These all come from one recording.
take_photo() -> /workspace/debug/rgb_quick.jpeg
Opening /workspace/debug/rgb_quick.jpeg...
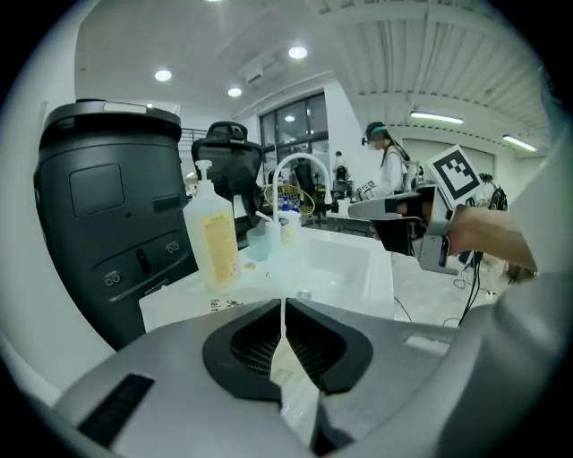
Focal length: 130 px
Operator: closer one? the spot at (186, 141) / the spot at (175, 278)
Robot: The spot at (175, 278) is nearer.
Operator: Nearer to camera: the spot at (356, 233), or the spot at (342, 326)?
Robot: The spot at (342, 326).
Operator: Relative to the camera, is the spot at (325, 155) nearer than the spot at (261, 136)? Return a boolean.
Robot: true
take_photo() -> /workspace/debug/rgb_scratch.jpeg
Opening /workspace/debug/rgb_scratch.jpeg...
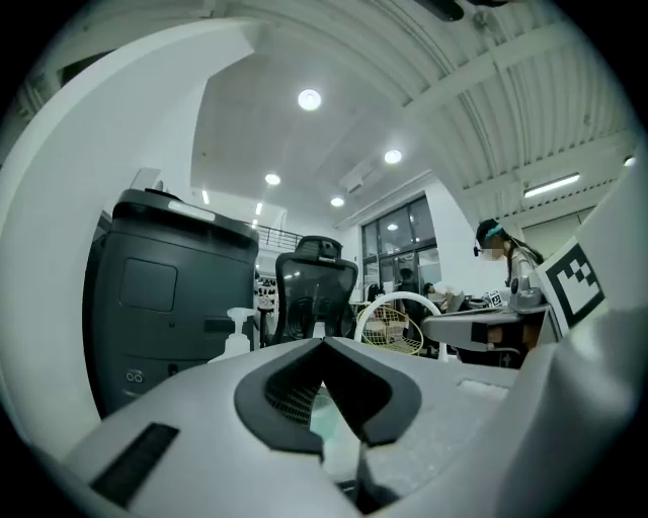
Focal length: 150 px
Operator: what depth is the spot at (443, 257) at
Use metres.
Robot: Close to 3.53 meters.
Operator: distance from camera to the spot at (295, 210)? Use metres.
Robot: I'd say 6.36 meters.
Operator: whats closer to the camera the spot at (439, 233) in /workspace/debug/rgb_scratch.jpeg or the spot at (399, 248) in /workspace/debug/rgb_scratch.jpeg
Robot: The spot at (439, 233) in /workspace/debug/rgb_scratch.jpeg is nearer.
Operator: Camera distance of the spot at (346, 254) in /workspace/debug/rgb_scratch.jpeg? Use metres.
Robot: Looks like 7.02 meters.
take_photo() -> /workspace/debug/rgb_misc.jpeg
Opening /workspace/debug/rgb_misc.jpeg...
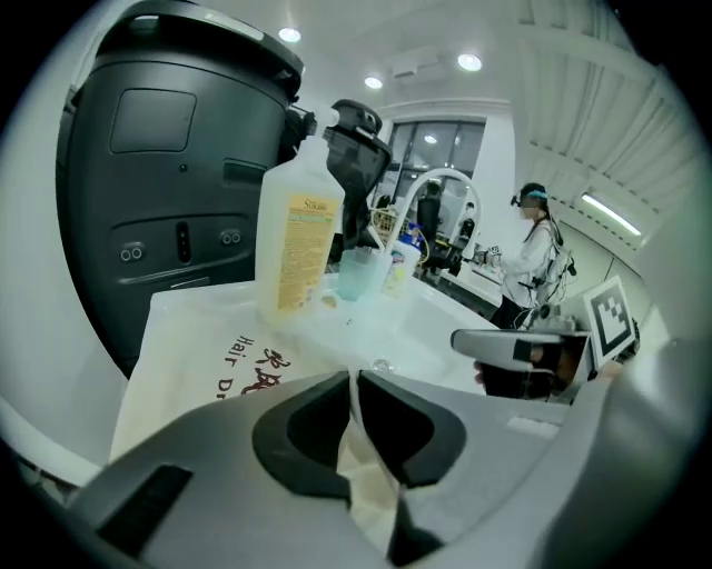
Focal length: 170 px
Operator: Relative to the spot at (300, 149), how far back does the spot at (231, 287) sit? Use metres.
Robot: Around 0.09 meters, I think.
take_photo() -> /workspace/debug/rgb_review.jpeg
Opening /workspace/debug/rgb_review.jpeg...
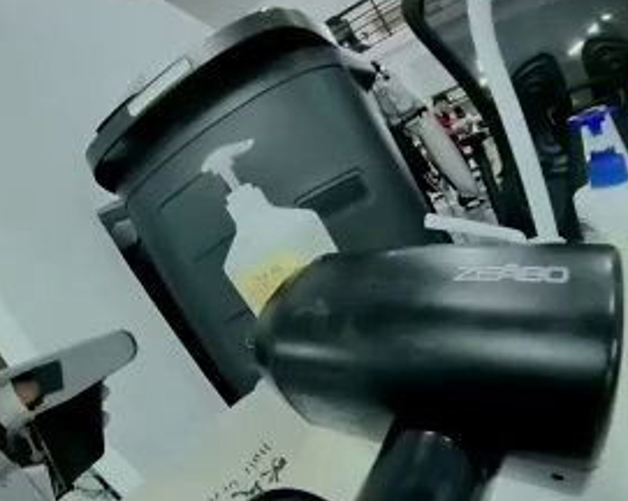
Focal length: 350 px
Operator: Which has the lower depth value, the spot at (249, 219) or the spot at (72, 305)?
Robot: The spot at (249, 219) is in front.
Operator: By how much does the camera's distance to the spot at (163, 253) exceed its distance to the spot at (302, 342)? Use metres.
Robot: by 0.60 meters
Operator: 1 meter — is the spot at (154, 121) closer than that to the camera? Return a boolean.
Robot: true
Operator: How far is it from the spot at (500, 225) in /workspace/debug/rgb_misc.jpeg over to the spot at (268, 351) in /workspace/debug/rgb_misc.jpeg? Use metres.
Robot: My estimate is 4.70 meters.
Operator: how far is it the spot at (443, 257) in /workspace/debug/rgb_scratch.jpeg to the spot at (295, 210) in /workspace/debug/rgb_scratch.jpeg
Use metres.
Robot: Around 5.71 meters, point to point.
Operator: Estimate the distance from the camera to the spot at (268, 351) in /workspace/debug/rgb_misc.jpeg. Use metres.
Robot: Maybe 0.20 meters.
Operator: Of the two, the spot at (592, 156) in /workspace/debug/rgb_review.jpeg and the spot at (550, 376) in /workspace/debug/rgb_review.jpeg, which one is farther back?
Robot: The spot at (592, 156) in /workspace/debug/rgb_review.jpeg is farther.
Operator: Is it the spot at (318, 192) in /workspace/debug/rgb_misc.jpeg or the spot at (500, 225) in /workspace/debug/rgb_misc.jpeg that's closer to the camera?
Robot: The closer one is the spot at (318, 192) in /workspace/debug/rgb_misc.jpeg.
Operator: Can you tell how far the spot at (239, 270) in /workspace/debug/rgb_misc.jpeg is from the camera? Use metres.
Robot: Close to 0.41 meters.
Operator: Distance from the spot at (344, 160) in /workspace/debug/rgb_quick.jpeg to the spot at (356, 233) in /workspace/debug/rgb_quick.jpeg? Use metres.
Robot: They're about 3.76 meters apart.
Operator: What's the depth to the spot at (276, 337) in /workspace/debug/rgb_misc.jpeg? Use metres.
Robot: 0.23 meters or so.
